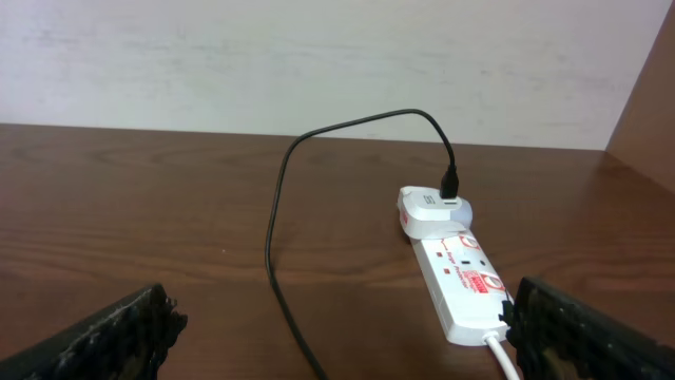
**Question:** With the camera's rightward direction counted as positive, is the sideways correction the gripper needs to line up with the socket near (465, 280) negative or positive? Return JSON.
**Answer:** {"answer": "positive"}

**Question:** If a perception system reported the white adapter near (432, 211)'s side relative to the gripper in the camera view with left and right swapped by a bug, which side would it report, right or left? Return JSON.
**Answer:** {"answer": "left"}

